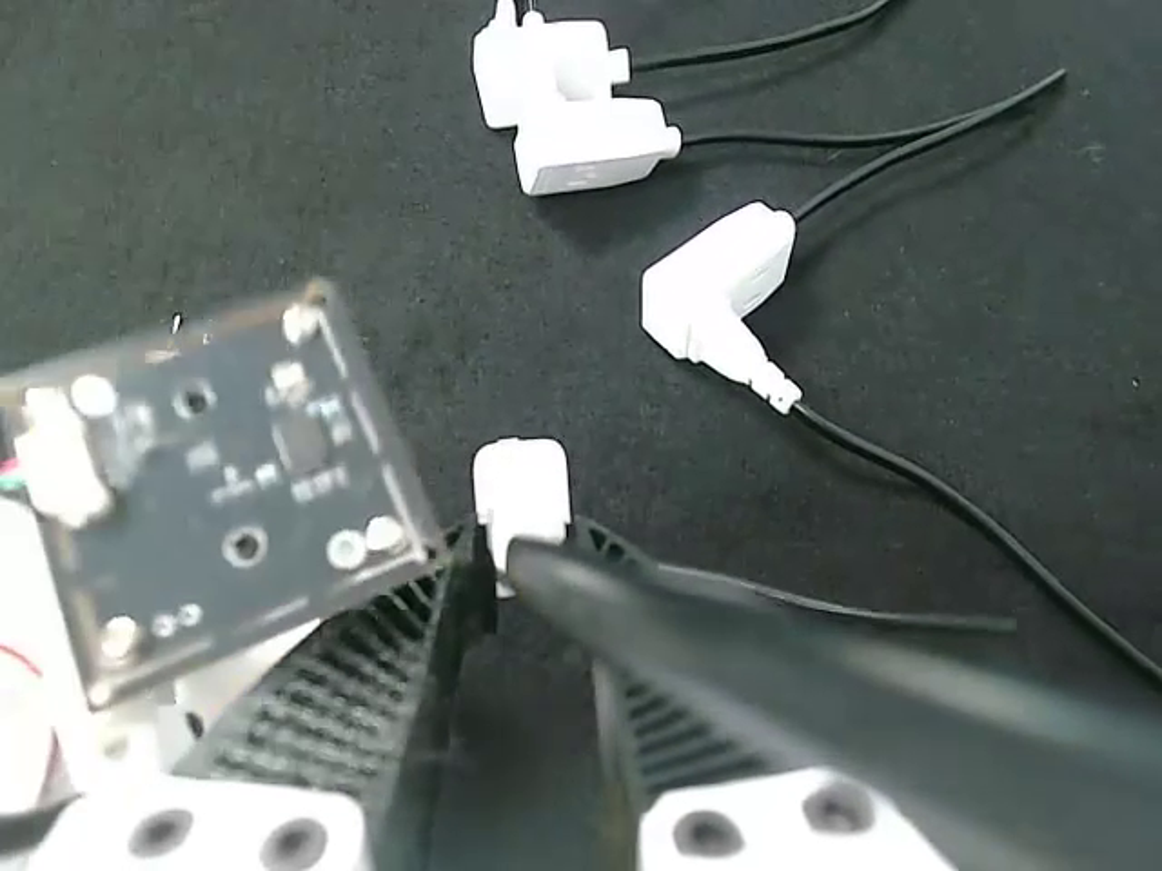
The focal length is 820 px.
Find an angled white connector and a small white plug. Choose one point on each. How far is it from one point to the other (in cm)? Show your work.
Angled white connector: pixel (699, 291), depth ≈ 24.6 cm
Small white plug: pixel (600, 144), depth ≈ 27.3 cm
Gap in the image plane ≈ 6.0 cm
Depth gap = 27.3 − 24.6 = 2.7 cm
Total distance = √(gap in the image plane² + depth gap²) = √(6.0² + 2.7²) = 6.6 cm
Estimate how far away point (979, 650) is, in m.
0.220
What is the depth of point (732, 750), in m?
0.084
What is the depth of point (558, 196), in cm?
29.1
